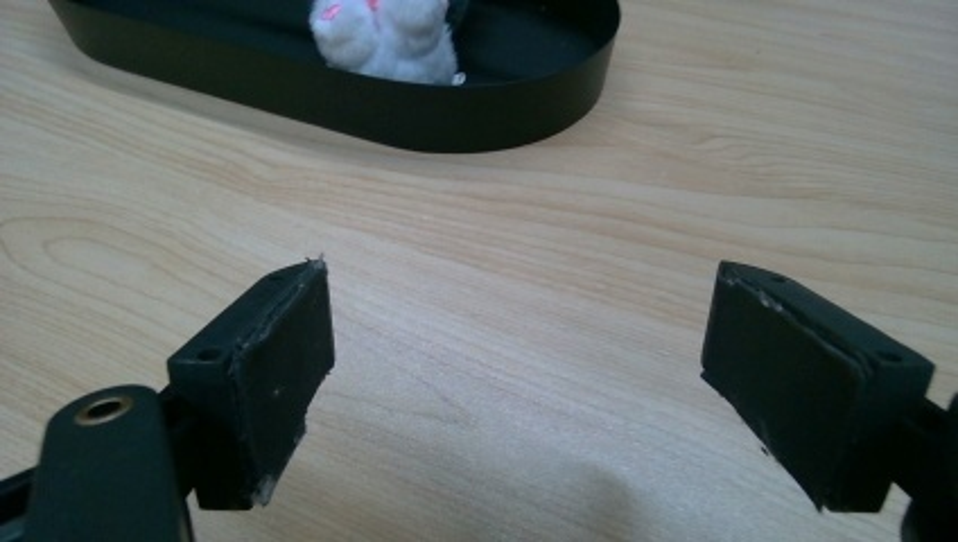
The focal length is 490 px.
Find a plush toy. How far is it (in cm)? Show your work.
Pixel: (385, 39)
Opposite edges: (317, 42), (450, 42)
Apparent size = 450 − 317 = 133 px
Physical size ≈ 4.9 cm
Depth = focal length × physical size ÷ apparent size = 490 × 4.9 ÷ 133 = 18.1 cm
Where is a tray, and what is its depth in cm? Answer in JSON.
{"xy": [224, 48], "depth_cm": 19.4}
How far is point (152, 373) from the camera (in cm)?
13.3
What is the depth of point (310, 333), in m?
0.083
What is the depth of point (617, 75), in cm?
24.3
